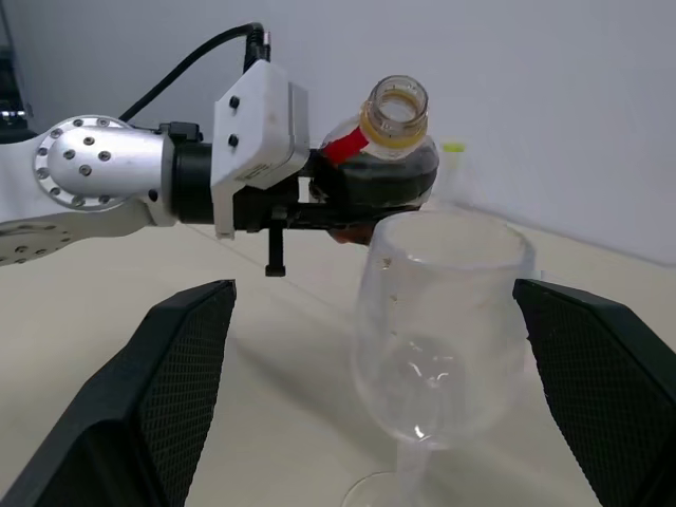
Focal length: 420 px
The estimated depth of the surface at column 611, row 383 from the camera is 68 millimetres.
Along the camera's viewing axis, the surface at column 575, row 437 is 78 millimetres out.
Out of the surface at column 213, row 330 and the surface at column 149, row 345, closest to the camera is the surface at column 149, row 345.
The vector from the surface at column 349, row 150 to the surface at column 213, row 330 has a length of 145 millimetres.
